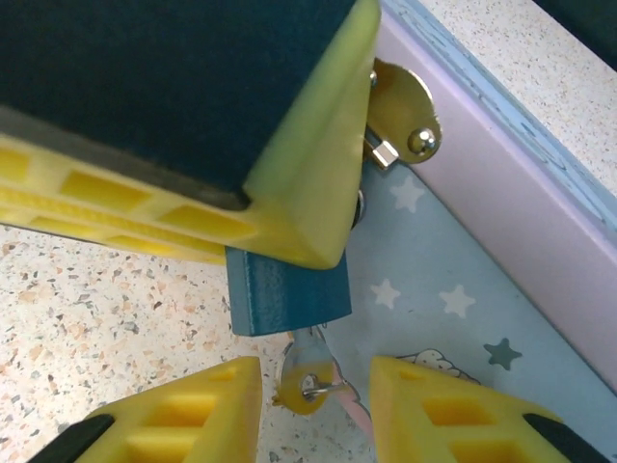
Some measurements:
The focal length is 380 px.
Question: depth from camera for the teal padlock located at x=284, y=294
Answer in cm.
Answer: Roughly 6.2cm from the viewpoint.

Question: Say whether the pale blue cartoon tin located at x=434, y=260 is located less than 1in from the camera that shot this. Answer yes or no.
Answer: No.

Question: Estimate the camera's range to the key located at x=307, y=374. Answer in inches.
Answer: About 3.1in from the camera.

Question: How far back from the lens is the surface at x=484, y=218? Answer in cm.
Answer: The camera is 7.3cm from the surface at x=484, y=218.

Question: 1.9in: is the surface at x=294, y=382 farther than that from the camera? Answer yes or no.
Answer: Yes.

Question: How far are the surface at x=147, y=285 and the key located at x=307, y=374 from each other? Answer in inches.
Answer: That's roughly 3.7in.

